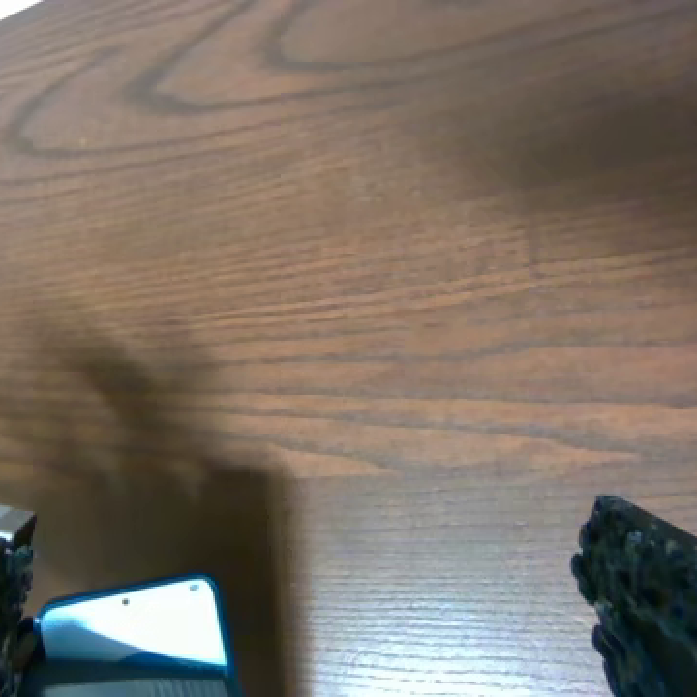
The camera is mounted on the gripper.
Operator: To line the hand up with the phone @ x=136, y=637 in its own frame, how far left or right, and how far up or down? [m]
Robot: 0.06 left, 0.15 down
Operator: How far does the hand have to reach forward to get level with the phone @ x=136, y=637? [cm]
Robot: 11
